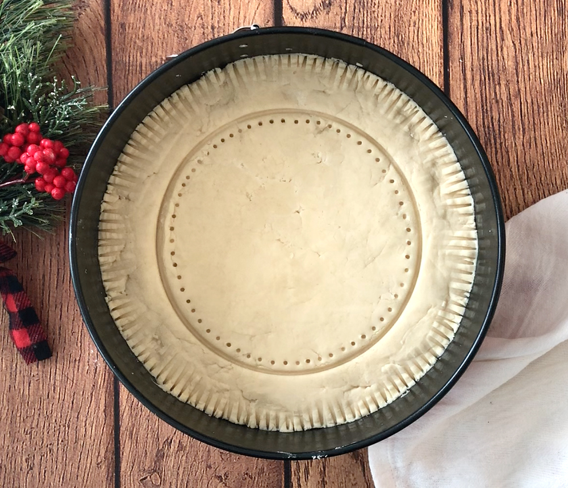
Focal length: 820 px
The distance between the lens and the spot at pixel (392,380) is 19.9in.
Between the spot at pixel (5,364) and the pale dough located at (286,242), the distance is 7.7in.
Looking through the camera, the pale dough located at (286,242) is about 20.3in away.
